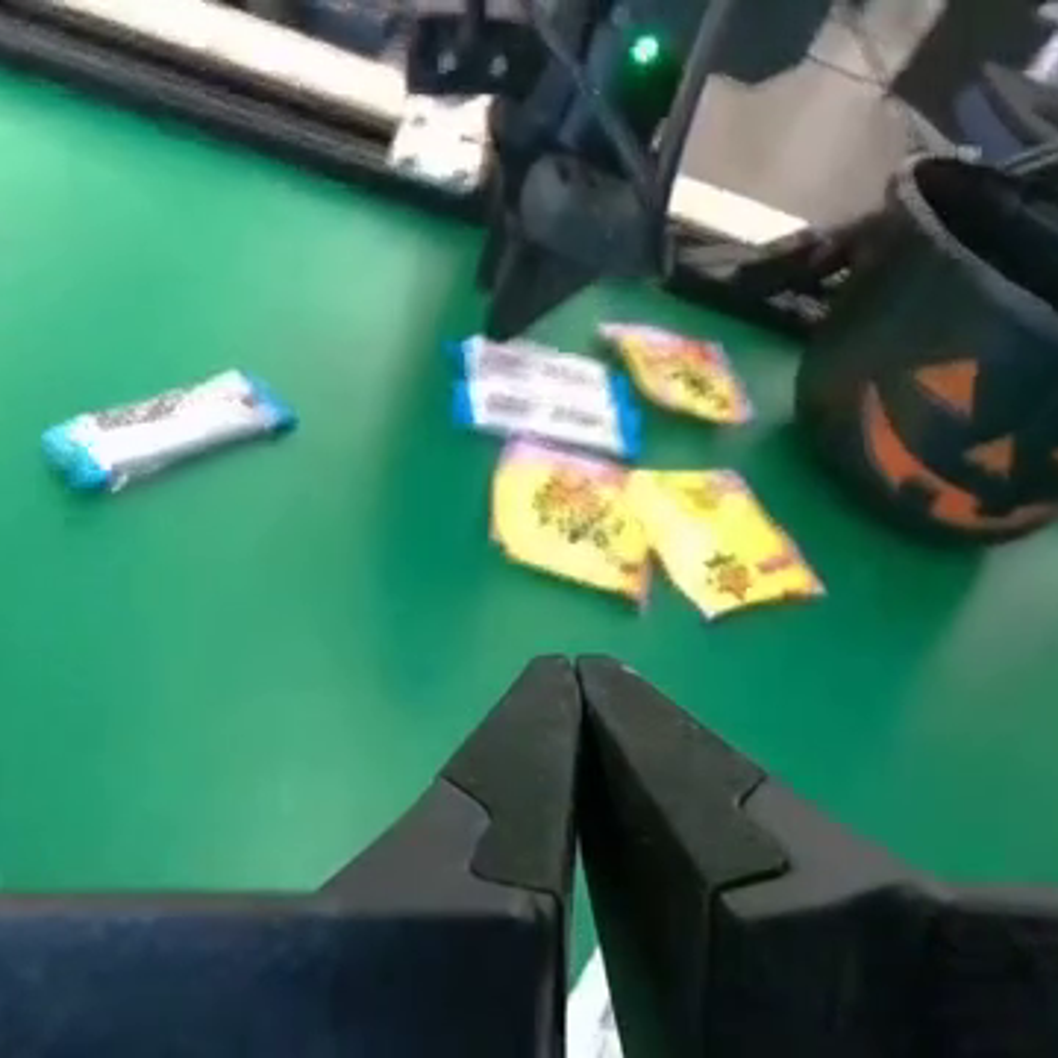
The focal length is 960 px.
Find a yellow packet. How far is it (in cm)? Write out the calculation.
Position in the image: (568, 530)
Endpoints: (495, 492), (644, 538)
Apparent size = sqrt((644 - 495)^2 + (538 - 492)^2) = 156 px
True size: about 6.6 cm
Distance = focal length * true size / apparent size = 960 * 6.6 / 156 = 40.6 cm
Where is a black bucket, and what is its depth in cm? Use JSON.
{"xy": [1012, 357], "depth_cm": 38.3}
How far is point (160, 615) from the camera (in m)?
0.312
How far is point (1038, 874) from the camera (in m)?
0.356
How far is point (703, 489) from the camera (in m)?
0.443
